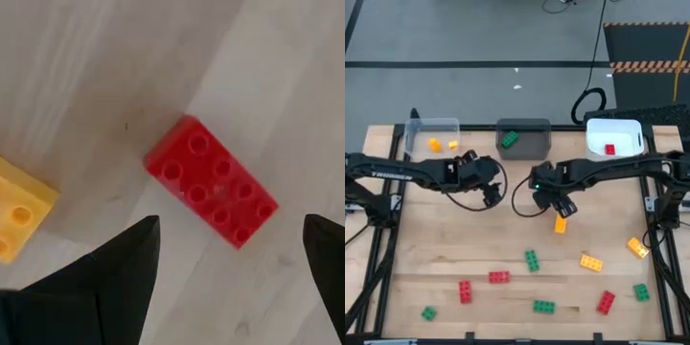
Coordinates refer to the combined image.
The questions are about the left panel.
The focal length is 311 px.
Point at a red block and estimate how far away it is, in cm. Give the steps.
Pixel: (211, 180)
Endpoints: (189, 206), (234, 158)
Span in pixels = sqrt((234 - 189)^2 + (206 - 158)^2) = 66 px
Actual span ≈ 3.0 cm
Depth = focal length * actual span / span in pixels = 311 * 3.0 / 66 = 14.1 cm
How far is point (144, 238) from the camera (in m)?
0.09
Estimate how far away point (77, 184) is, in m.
0.14
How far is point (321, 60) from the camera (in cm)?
16.3
